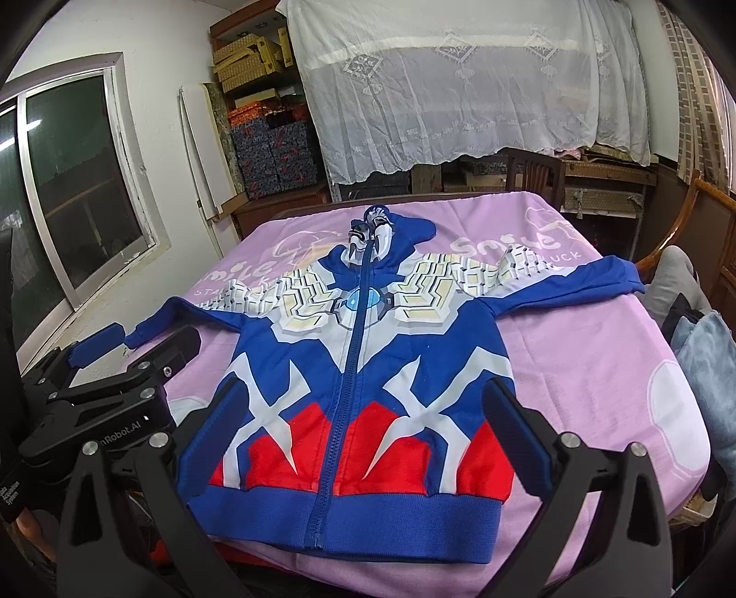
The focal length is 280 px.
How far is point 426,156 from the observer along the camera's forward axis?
1.207m

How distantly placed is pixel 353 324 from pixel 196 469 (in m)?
0.360

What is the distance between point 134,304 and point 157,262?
250 millimetres

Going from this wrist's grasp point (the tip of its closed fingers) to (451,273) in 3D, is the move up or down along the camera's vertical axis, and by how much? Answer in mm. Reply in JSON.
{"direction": "up", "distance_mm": 85}

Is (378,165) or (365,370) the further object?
(378,165)

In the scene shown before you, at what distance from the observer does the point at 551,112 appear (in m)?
0.881

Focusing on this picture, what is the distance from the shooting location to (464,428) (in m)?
0.243

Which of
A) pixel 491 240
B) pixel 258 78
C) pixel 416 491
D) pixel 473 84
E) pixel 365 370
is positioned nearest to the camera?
pixel 416 491

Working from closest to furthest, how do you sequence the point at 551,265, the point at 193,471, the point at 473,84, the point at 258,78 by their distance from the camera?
the point at 193,471 < the point at 551,265 < the point at 473,84 < the point at 258,78

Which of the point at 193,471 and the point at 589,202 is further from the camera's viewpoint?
the point at 589,202

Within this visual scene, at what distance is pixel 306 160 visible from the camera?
59.10 inches

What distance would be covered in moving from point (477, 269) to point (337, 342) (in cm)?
26.8

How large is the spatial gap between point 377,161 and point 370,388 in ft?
4.027

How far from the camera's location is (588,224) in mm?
1161

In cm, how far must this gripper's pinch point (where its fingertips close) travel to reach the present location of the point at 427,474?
15.8

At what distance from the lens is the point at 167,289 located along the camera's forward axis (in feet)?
3.899

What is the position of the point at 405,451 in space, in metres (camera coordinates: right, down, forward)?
(0.039, 0.143, 0.240)

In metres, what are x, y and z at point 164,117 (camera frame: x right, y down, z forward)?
(-1.100, -1.006, 0.994)

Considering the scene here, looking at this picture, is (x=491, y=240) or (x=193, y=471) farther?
(x=491, y=240)

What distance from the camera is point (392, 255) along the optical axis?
52.5 cm

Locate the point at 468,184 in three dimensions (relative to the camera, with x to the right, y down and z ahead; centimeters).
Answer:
(53.8, -61.1, 130.9)

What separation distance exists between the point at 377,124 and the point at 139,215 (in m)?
1.300

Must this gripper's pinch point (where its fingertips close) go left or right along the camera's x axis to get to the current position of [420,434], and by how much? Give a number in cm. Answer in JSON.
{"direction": "right", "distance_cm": 5.4}

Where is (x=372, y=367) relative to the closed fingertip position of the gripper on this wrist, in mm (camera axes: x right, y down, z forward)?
(9, 48, 222)

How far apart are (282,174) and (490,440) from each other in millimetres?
1760

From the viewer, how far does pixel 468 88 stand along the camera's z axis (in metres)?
0.945

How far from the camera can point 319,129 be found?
1.199m
